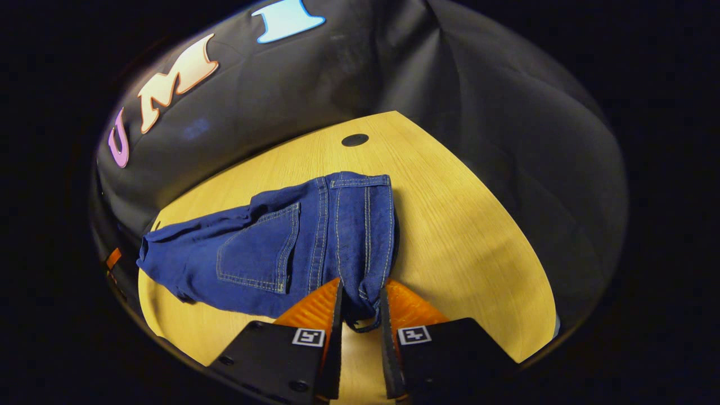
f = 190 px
* **range delta the spot at (486,162) minus the spot at (404,315):** 471 millimeters
* **farther item, the table @ (461,225) vs the spot at (298,198):** The spot at (298,198)
* **the spot at (324,220) depth estimate:** 189 millimeters
* **nearer of the spot at (347,232) and the spot at (353,109):** The spot at (347,232)
* **real distance the table @ (461,225) to the spot at (353,109):** 439 millimeters
* **direct distance the spot at (486,162)–the spot at (298,198):** 681 millimeters
* **camera range to the spot at (306,277):** 150 millimeters
